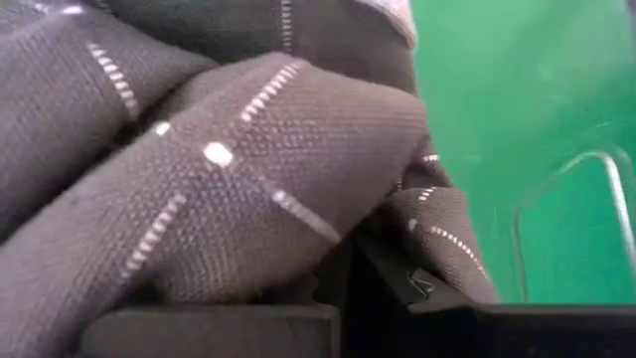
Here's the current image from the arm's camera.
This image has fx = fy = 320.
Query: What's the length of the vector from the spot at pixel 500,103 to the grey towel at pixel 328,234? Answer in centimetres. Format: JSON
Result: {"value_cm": 16.6}
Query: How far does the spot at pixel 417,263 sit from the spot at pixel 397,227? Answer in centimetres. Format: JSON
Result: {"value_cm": 0.9}
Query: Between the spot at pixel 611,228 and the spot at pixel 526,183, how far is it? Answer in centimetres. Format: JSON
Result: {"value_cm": 6.5}
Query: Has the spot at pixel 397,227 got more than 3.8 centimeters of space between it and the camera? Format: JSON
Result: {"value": true}
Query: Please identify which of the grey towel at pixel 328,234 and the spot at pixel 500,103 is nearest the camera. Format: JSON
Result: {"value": "grey towel at pixel 328,234"}
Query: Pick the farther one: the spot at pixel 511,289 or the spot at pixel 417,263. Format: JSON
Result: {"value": "spot at pixel 511,289"}
